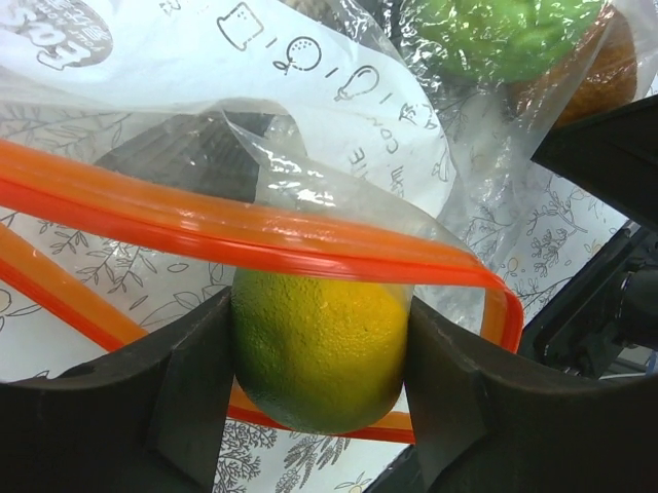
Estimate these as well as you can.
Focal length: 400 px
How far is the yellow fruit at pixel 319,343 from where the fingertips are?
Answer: approximately 4.1 centimetres
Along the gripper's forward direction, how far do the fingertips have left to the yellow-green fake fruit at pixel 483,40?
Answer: approximately 9.7 centimetres
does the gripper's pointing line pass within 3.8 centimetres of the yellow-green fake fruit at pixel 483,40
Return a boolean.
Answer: false
